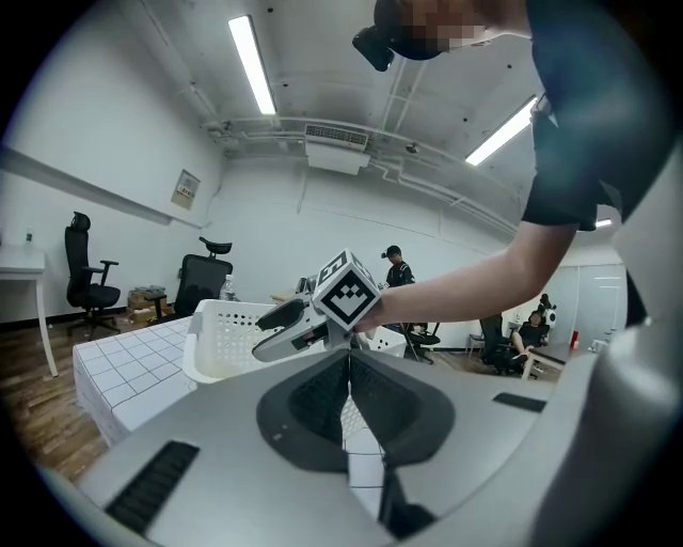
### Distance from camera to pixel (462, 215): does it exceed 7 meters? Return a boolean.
False

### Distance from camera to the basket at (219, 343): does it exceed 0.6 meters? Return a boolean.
False

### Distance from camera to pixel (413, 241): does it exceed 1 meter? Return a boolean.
True

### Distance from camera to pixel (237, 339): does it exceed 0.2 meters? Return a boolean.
True

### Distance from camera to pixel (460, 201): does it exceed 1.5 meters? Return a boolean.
True

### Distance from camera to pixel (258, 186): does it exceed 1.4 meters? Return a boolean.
True

